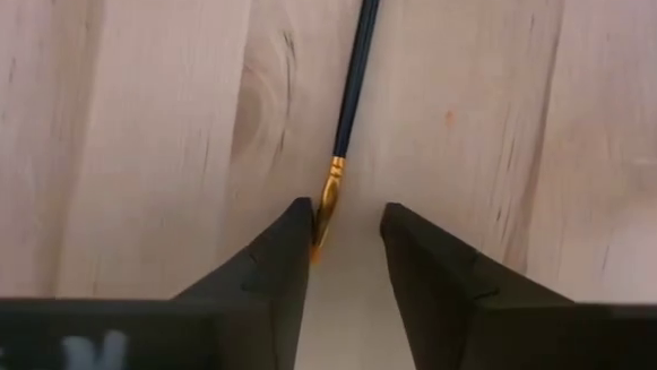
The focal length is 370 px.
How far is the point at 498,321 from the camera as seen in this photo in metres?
0.05

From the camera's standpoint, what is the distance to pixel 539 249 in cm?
10.2

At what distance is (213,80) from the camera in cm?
9.0

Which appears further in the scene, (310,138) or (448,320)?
(310,138)

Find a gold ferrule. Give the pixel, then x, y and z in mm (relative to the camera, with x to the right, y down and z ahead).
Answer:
[330,188], at (1, 1, 95)

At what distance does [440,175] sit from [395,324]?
42 mm

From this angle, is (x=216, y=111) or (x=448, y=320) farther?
(x=216, y=111)

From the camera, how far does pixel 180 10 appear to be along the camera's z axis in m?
0.09

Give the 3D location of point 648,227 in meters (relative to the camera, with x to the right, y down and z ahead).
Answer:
(0.090, 0.012, 0.104)

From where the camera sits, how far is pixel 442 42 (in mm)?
94

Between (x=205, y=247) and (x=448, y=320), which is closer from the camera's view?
(x=448, y=320)

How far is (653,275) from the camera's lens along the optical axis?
0.11m

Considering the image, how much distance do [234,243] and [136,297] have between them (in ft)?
0.09

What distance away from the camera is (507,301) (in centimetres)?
5.8

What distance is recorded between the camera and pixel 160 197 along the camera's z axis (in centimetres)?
9.1

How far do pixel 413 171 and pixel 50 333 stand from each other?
0.08m

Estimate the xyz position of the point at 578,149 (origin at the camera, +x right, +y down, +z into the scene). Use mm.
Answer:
(68, -10, 100)

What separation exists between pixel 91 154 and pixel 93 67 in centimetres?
2.1
